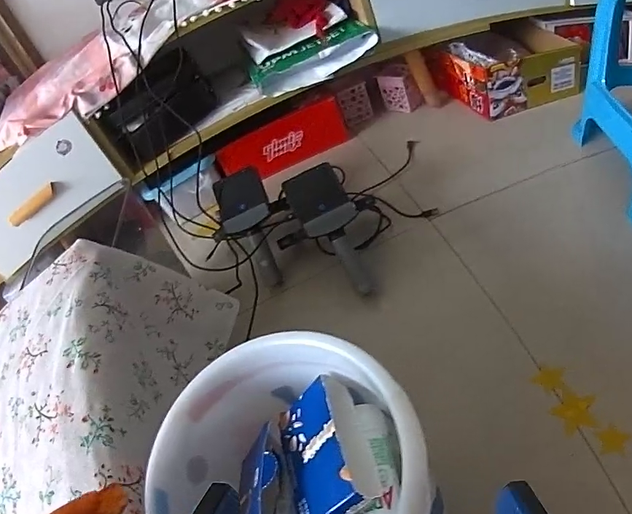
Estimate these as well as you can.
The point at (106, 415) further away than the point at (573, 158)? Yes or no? No.
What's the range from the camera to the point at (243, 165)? Approx. 979 mm.
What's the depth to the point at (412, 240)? Approx. 742 mm.
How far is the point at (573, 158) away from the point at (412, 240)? Approx. 378 mm.
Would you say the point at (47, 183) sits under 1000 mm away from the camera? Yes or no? Yes.
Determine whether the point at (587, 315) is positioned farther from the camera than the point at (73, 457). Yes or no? Yes.
